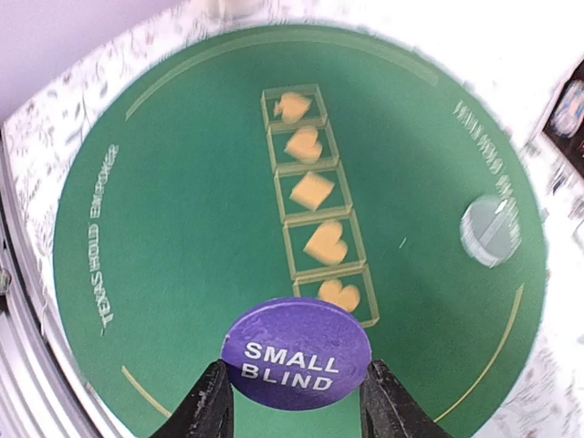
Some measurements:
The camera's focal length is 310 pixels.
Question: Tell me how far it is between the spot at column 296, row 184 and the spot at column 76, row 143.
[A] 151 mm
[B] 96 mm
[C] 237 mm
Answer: [C]

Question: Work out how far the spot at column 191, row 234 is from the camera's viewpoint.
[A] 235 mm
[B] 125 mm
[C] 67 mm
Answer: [A]

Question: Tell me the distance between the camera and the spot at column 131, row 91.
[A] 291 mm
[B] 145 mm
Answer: [A]

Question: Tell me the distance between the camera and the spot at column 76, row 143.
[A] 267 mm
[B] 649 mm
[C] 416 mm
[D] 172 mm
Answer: [A]

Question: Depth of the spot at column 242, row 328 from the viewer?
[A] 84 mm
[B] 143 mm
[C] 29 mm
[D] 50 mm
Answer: [A]

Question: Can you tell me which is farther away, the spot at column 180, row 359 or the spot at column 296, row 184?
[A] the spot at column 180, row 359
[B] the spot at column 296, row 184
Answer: [B]

